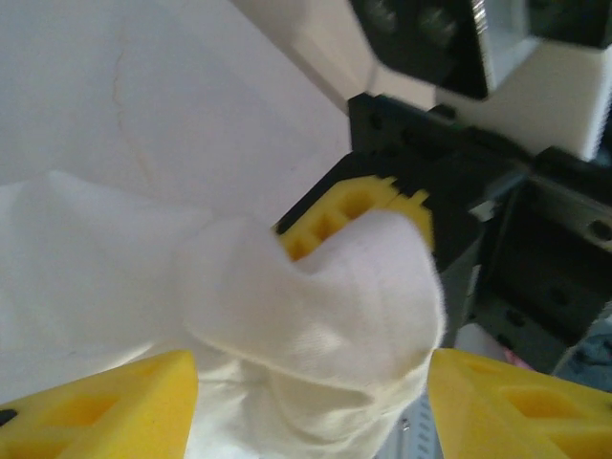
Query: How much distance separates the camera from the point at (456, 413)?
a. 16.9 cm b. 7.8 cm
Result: b.
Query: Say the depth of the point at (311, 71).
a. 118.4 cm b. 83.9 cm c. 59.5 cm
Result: c.
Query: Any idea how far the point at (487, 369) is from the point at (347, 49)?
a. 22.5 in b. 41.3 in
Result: a.
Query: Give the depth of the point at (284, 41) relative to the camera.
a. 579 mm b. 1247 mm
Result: a.
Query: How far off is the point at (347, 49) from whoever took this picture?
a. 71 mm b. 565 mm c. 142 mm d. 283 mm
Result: b.
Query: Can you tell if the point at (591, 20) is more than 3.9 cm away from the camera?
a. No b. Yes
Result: b.
